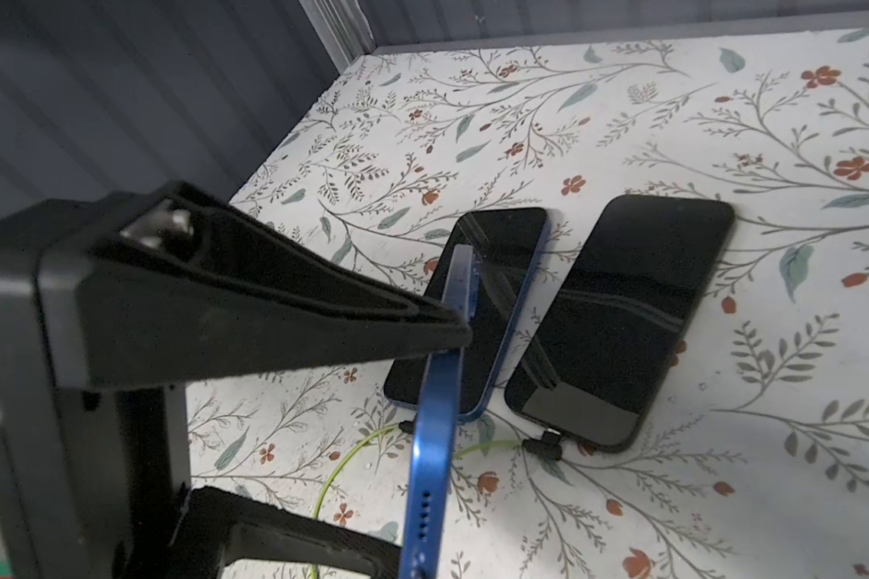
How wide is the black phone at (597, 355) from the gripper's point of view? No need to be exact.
approximately 7cm
